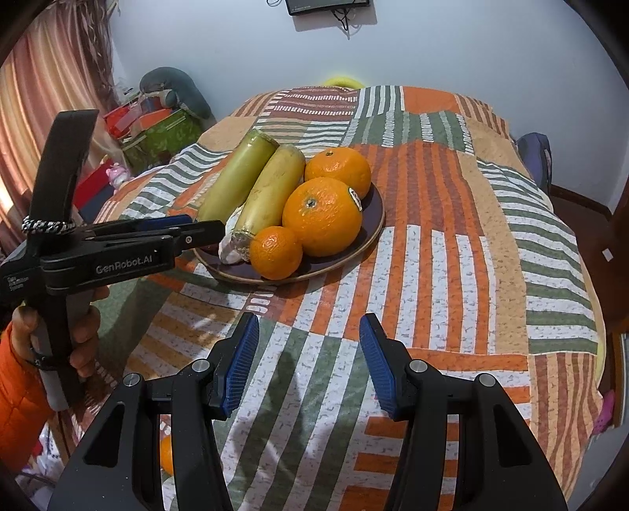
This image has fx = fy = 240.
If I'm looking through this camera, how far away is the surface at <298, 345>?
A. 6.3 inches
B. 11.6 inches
A.
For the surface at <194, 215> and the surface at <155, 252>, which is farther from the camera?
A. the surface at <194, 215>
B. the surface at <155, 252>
A.
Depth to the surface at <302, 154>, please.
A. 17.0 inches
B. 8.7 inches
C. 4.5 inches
B.
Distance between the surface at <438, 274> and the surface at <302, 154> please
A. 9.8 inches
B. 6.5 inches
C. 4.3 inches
B.
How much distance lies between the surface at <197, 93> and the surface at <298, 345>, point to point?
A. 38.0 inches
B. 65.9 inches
B.
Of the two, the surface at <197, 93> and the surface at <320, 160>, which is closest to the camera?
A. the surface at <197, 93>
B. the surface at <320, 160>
B.
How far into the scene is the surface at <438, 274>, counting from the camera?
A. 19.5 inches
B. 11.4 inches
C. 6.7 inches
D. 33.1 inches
C.
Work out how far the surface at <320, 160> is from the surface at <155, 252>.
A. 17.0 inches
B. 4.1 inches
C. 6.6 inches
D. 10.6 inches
C.
